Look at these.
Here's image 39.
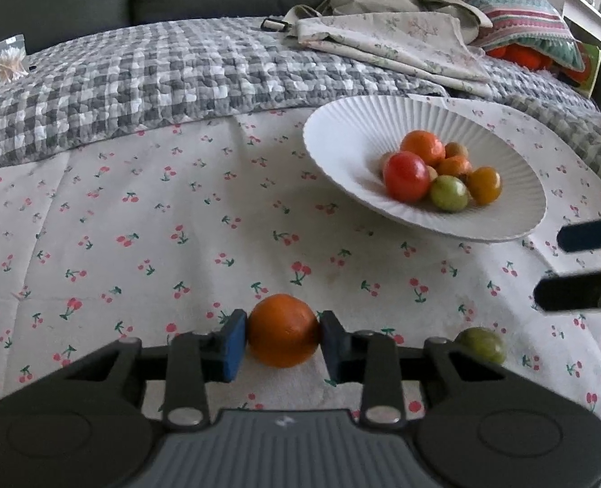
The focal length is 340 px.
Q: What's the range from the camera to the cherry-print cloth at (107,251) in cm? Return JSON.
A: {"answer_cm": 21.3}
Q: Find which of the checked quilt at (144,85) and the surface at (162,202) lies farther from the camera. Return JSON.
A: {"answer": "checked quilt at (144,85)"}
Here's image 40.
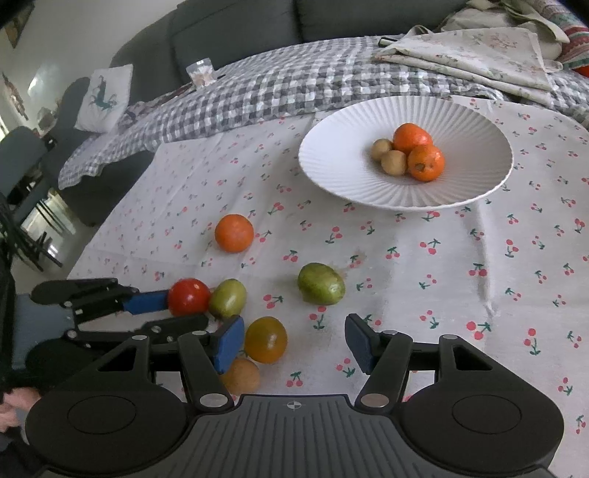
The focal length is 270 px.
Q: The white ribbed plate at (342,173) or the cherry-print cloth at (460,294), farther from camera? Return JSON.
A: {"answer": "white ribbed plate"}
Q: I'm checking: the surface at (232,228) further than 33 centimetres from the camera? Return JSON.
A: {"answer": false}
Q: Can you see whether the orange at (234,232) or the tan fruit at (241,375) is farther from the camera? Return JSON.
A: {"answer": "orange"}
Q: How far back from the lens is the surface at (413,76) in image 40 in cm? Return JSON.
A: {"answer_cm": 33.0}
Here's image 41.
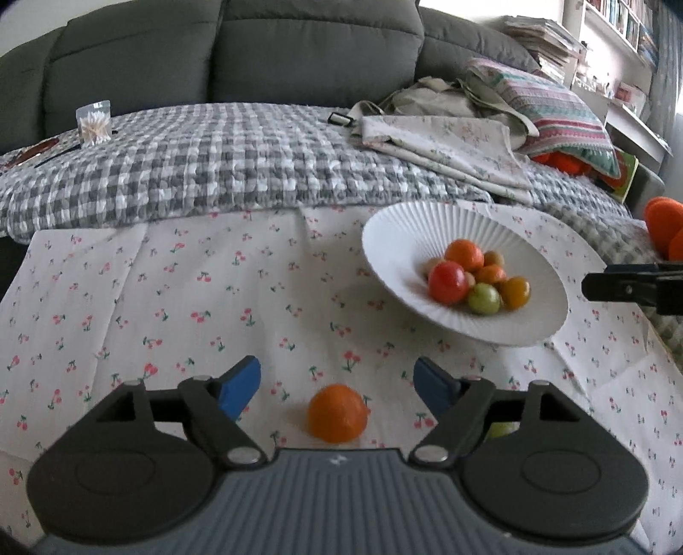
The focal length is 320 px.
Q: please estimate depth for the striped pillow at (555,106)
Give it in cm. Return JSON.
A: {"answer_cm": 52.9}
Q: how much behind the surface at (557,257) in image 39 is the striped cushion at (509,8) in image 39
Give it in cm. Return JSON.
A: {"answer_cm": 23.3}
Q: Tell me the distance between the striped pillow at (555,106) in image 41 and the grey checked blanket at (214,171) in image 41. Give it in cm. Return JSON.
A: {"answer_cm": 74.6}
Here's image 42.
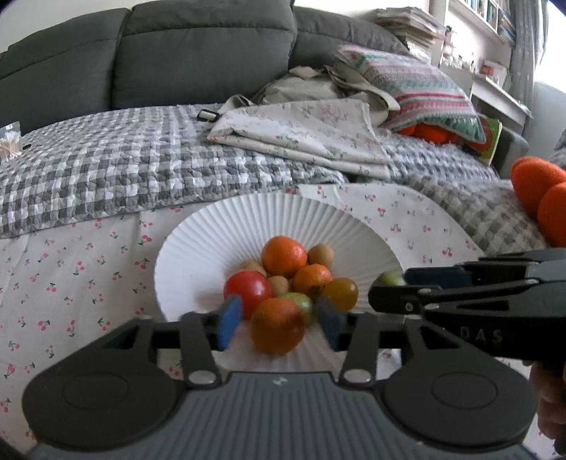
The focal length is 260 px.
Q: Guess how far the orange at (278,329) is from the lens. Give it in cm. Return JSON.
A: {"answer_cm": 14.8}
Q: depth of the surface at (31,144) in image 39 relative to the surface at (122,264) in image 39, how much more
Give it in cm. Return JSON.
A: {"answer_cm": 7.4}
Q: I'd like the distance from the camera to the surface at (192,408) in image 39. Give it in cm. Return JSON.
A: {"answer_cm": 6.3}
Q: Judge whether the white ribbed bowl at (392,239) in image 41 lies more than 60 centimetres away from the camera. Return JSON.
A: {"answer": false}
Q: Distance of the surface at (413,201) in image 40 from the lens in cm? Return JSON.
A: {"answer_cm": 19.3}
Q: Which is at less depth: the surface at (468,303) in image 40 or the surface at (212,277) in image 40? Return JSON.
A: {"answer": "surface at (468,303) in image 40"}
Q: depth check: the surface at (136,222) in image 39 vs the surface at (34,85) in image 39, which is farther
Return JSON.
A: {"answer": "surface at (34,85) in image 39"}
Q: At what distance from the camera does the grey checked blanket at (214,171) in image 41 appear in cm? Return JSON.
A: {"answer_cm": 35.7}
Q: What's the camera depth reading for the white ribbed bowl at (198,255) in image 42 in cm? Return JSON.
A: {"answer_cm": 23.1}
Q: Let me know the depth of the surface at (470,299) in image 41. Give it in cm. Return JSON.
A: {"answer_cm": 25.6}
